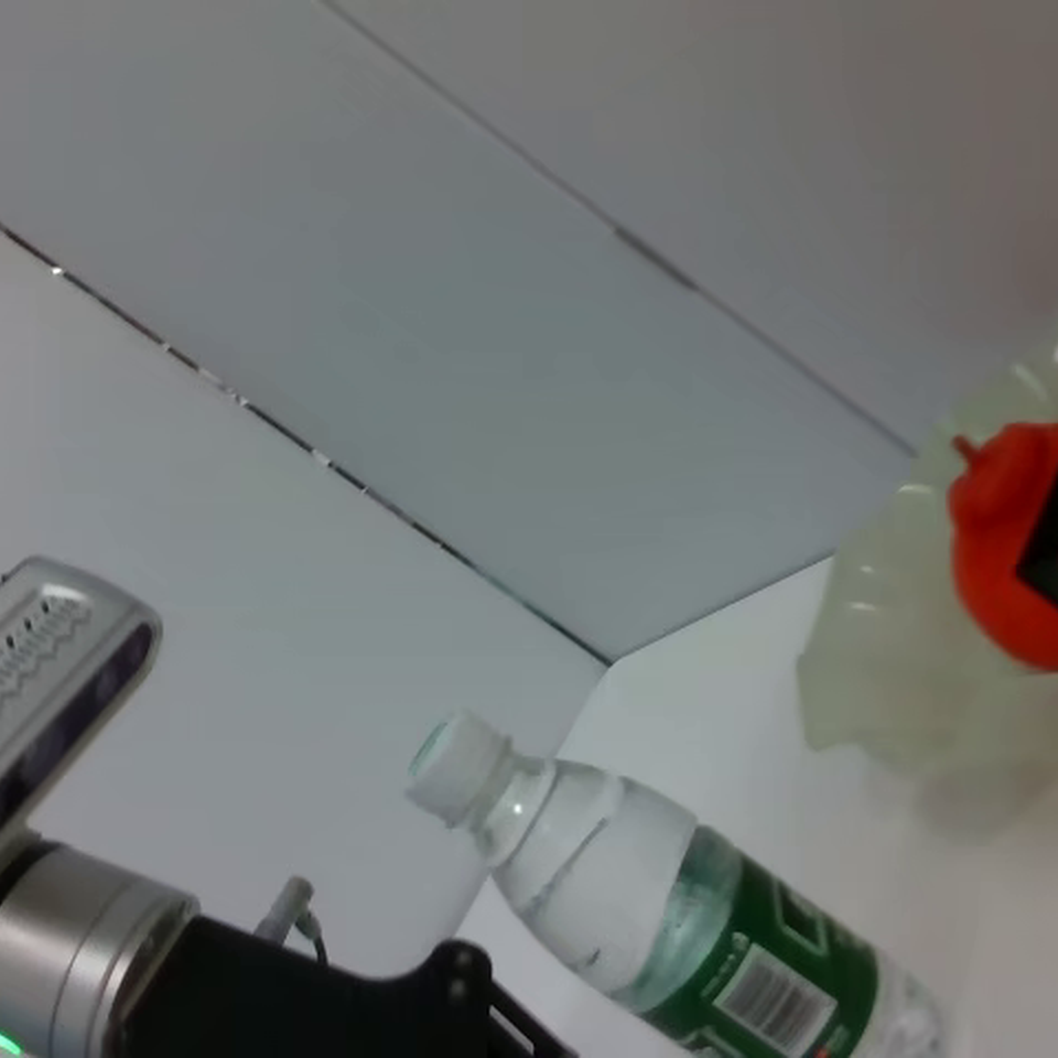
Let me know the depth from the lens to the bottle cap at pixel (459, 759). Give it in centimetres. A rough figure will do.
39
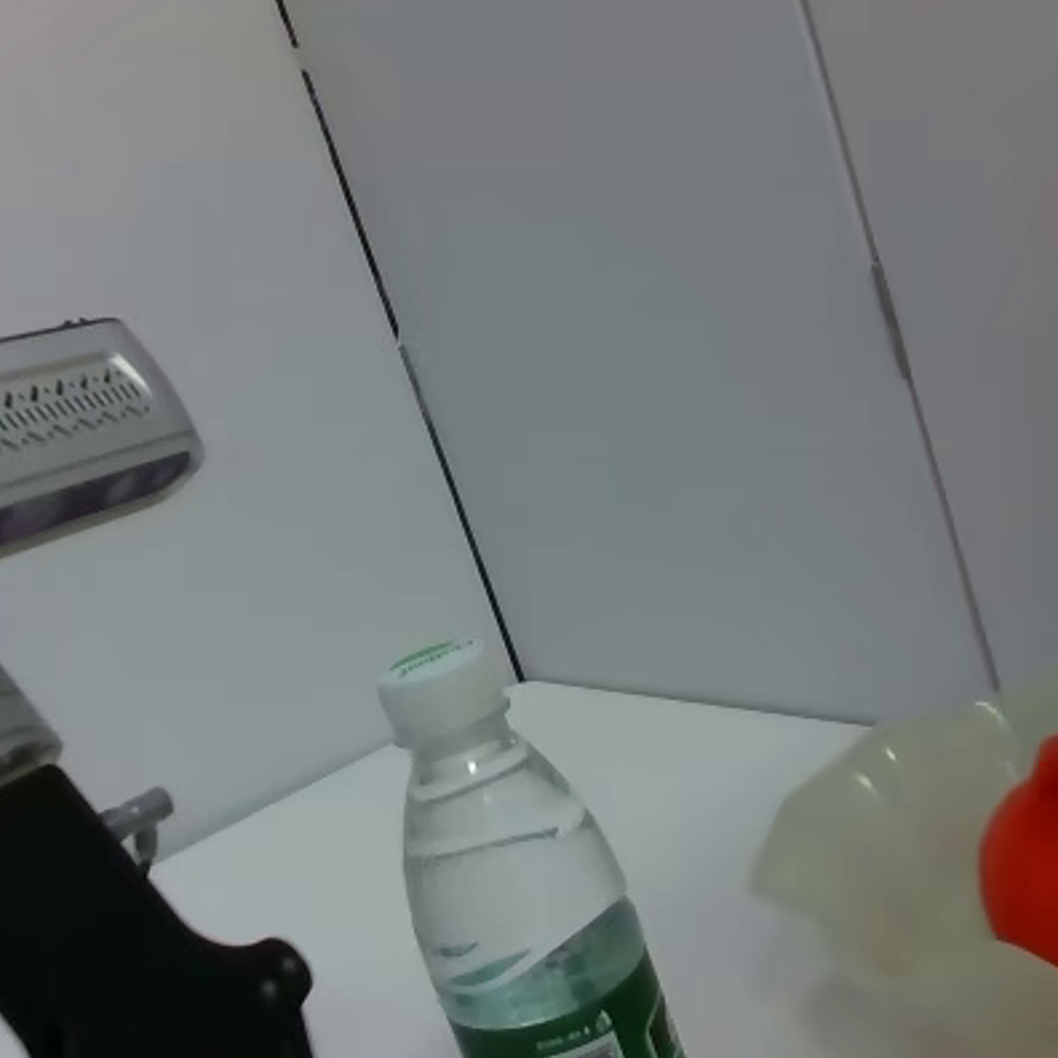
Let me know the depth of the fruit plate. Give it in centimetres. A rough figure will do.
56
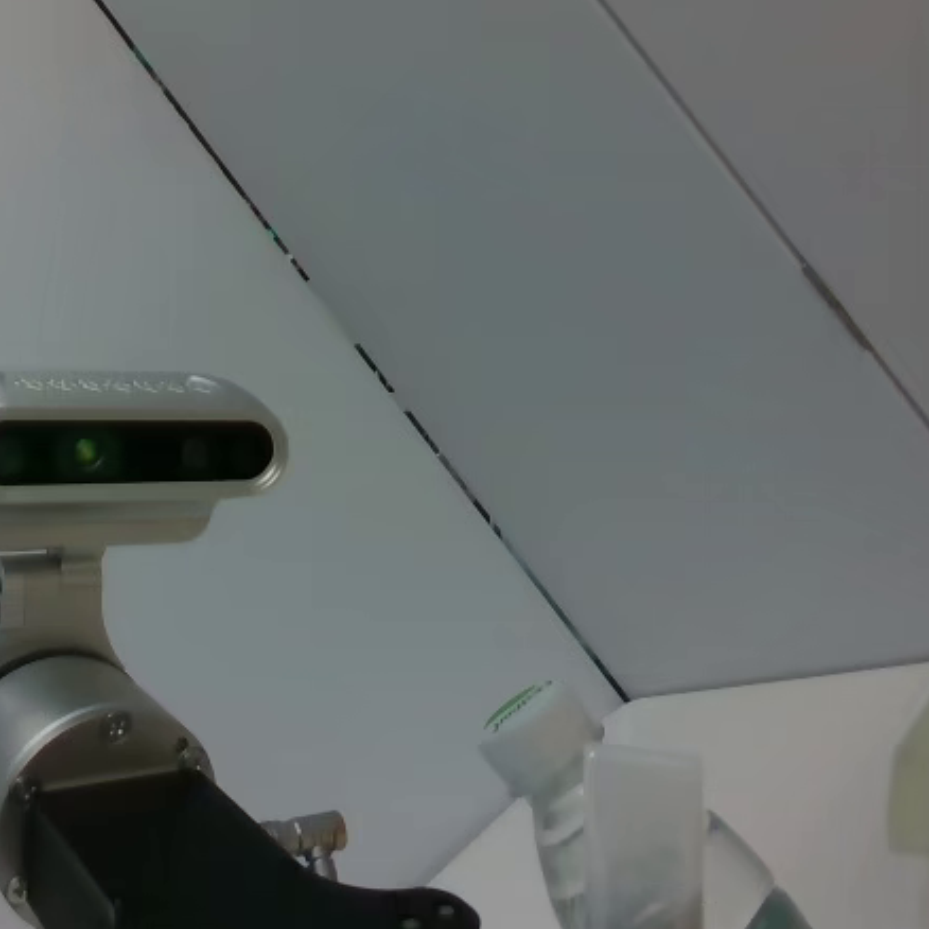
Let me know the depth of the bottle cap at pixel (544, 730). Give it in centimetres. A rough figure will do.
36
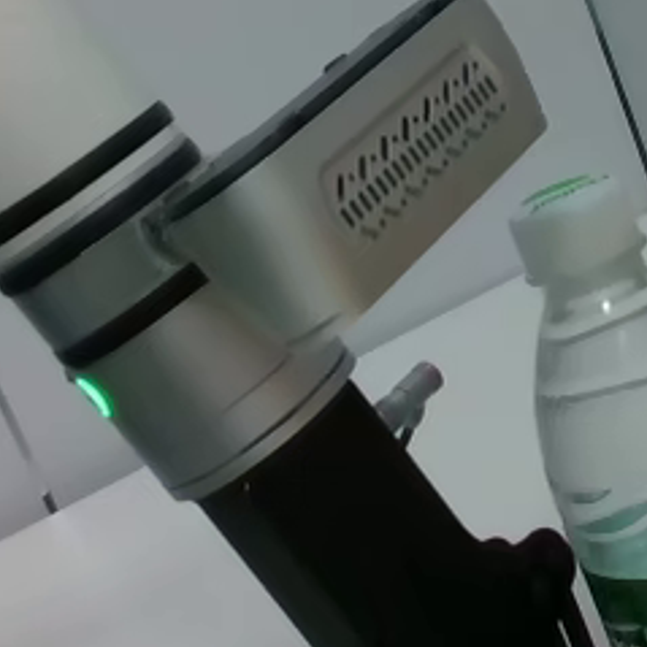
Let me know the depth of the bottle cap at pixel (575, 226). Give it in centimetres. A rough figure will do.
41
